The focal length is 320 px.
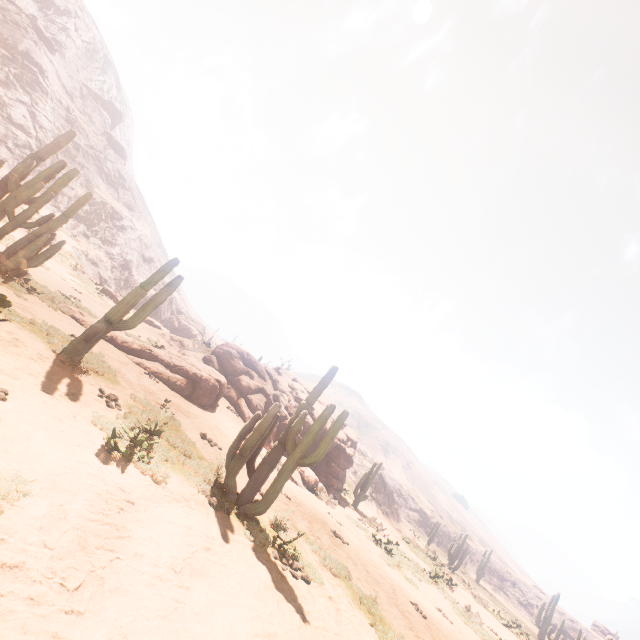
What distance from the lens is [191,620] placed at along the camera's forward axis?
11.0 feet

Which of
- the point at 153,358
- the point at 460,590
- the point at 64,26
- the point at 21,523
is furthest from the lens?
the point at 64,26

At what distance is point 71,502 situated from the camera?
3662mm

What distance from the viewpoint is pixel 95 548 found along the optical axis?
3299mm

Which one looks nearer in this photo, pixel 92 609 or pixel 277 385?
pixel 92 609

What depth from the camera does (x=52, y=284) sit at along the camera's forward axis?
15719 millimetres

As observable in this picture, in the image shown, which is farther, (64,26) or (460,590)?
(64,26)

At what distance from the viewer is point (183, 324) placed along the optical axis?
4222 cm

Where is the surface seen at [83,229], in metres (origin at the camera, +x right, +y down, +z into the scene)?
(-27.39, -10.48, 37.06)

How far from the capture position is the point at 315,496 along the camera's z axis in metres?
15.0

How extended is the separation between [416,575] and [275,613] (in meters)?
13.6

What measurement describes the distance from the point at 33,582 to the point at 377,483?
34637mm

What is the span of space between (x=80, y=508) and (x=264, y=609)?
9.16 ft

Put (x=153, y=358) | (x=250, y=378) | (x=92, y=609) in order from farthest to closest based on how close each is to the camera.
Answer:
(x=250, y=378) > (x=153, y=358) > (x=92, y=609)

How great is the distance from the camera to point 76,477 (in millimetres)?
4062

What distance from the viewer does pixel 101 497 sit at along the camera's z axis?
4.07m

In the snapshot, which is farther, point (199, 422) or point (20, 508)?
point (199, 422)

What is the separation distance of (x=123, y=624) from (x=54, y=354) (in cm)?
662

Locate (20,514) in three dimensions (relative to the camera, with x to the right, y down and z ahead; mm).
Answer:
(-2843, 1846, 3037)

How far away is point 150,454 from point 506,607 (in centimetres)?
5913

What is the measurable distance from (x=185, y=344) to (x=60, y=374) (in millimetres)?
17078

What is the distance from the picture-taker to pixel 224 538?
5.45 meters

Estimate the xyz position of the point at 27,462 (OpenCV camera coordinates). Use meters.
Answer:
(-3.43, 1.67, 3.75)
